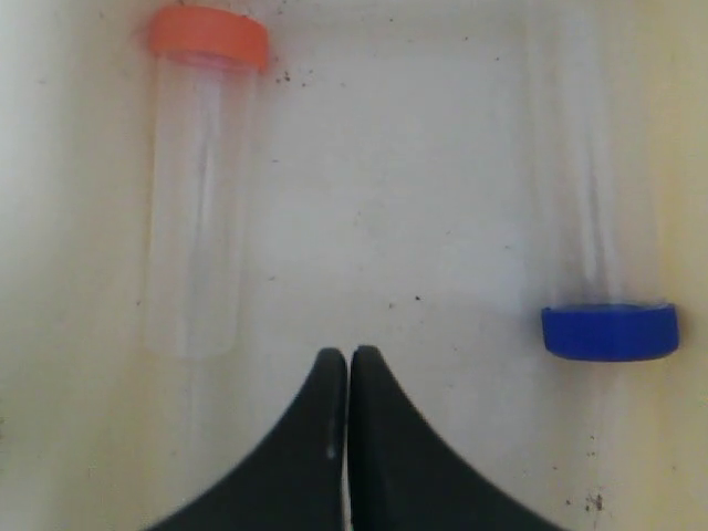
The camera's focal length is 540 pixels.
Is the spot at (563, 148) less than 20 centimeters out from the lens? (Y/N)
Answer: Y
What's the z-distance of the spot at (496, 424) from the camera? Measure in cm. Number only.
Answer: 17.3
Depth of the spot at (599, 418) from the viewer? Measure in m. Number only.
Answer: 0.168
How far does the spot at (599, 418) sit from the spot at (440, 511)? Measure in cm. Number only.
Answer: 12.8
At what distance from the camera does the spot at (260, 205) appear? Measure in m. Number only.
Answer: 0.179
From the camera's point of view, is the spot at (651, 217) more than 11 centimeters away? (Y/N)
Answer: Y
